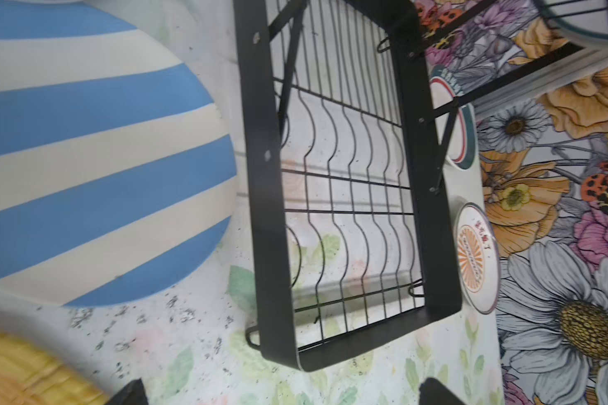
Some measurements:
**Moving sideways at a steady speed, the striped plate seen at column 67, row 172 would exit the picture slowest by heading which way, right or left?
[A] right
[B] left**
A

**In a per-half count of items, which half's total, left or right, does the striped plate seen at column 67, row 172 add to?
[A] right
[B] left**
B

